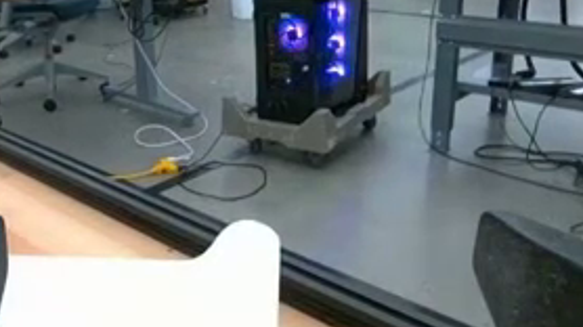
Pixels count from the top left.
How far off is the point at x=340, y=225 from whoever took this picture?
Approx. 2.29 m

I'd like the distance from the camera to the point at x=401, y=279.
Approx. 1.99 m

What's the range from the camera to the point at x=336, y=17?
Approx. 2.91 m

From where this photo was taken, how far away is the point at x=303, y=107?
Approx. 2.92 m

